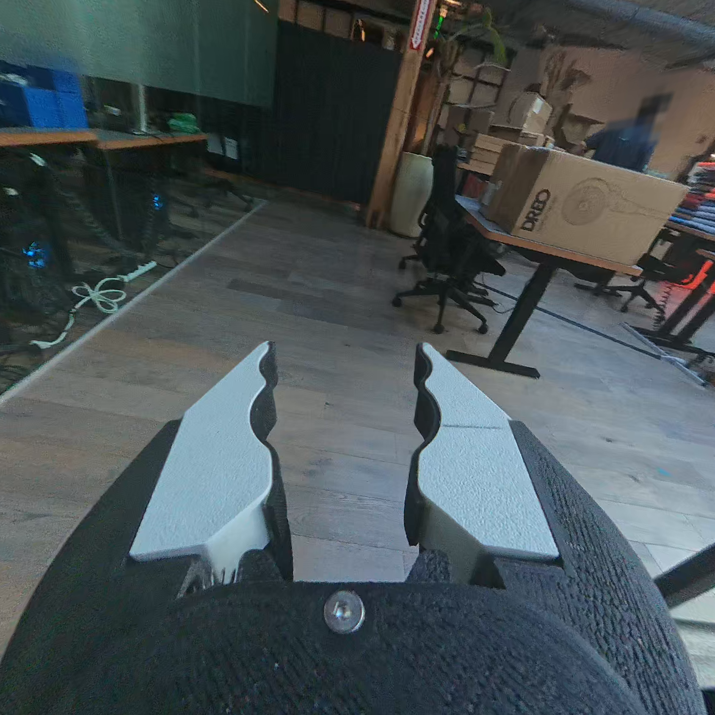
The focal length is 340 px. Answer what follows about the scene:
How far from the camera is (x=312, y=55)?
4390 millimetres

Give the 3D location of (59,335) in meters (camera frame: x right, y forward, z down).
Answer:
(-1.261, 1.414, -0.086)

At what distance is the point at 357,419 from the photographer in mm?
1433

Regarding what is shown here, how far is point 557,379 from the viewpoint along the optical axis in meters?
2.14

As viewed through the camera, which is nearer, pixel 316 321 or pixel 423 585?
pixel 423 585

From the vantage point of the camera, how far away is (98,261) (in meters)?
1.63

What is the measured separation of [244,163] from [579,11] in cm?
420.8

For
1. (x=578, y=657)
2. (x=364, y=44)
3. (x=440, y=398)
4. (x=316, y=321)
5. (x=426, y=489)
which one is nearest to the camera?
(x=578, y=657)

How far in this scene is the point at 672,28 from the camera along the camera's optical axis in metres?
4.12

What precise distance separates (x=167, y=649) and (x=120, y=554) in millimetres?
23

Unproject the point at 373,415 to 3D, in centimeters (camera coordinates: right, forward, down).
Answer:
(6.9, 147.1, 25.8)

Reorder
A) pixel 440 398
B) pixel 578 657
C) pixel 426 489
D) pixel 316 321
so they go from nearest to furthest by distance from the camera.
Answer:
pixel 578 657 → pixel 426 489 → pixel 440 398 → pixel 316 321

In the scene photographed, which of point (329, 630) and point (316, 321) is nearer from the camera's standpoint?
point (329, 630)

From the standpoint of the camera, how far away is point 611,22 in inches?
166.98

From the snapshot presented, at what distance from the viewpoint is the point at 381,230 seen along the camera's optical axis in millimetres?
4391

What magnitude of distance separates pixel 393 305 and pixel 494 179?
0.96m

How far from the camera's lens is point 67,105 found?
1300 mm

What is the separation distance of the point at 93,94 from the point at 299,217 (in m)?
2.68

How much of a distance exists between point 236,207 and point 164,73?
2.07 meters

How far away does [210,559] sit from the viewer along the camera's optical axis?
60mm

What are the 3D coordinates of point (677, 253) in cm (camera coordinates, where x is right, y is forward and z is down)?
(288.5, 321.8, -91.9)

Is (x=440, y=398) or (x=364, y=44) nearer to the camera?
(x=440, y=398)

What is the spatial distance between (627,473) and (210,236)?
316.9cm
